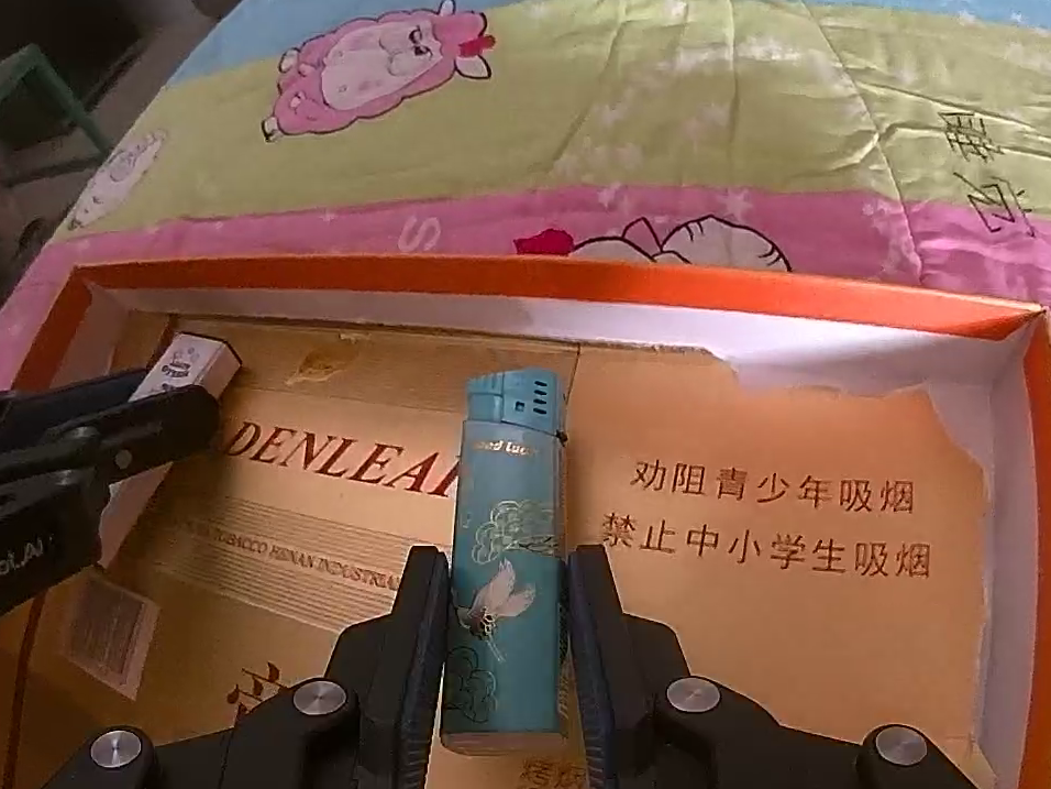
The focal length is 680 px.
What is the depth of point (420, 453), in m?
0.170
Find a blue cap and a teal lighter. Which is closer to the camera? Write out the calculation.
Blue cap: at (521, 398), depth ≈ 14.9 cm
Teal lighter: at (502, 667), depth ≈ 11.2 cm
Comparison: 11.2 < 14.9
Answer: teal lighter
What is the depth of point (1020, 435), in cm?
11.6
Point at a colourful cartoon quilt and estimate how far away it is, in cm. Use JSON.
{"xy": [844, 91], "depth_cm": 20.5}
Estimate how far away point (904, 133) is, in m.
0.190
